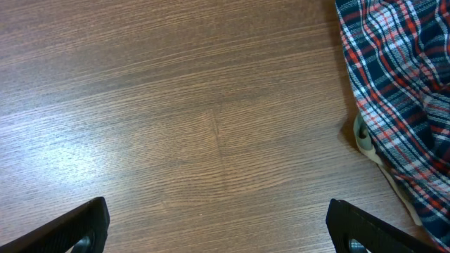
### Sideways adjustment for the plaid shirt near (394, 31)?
Right 18.6 cm

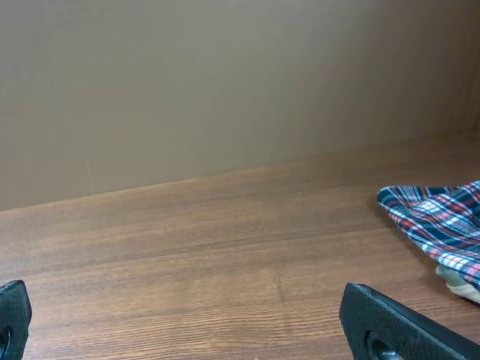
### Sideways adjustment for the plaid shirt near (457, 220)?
Right 30.4 cm

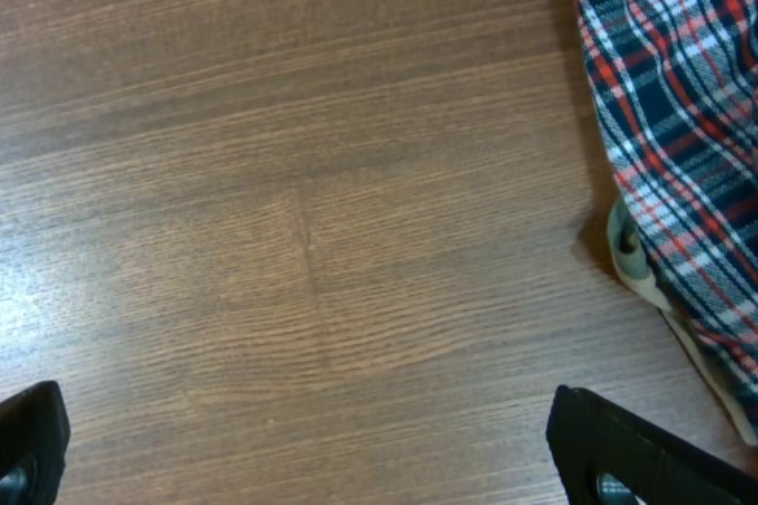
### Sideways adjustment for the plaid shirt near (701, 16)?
Right 18.7 cm

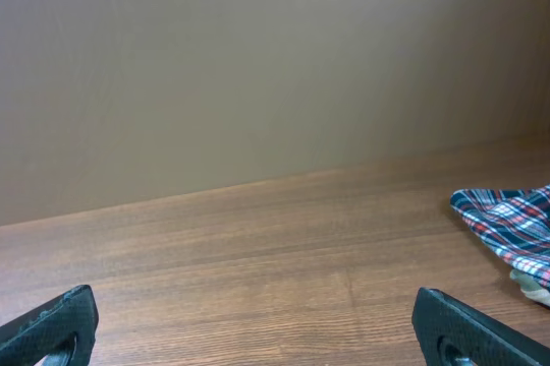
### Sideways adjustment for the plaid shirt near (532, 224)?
Right 30.4 cm

